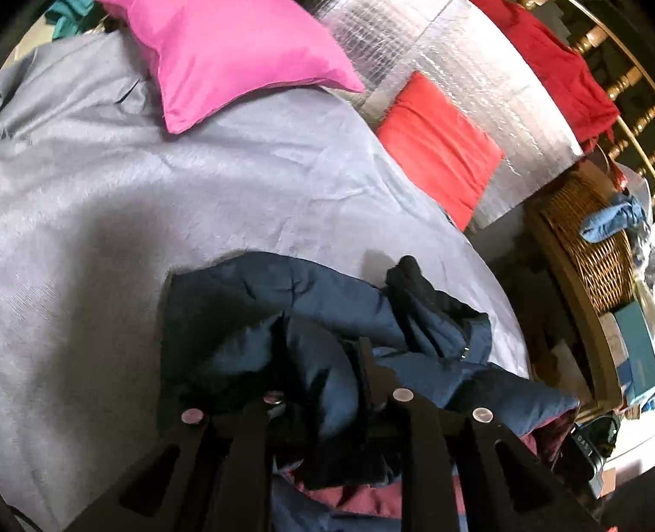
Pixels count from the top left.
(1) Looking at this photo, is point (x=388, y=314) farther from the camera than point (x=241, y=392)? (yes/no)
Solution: Yes.
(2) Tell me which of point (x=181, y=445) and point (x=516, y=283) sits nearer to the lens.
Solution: Point (x=181, y=445).
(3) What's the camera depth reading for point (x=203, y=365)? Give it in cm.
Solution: Roughly 9.4 cm.
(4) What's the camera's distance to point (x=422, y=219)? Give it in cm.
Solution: Roughly 48.2 cm.
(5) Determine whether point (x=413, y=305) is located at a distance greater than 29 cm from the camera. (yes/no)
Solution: No.
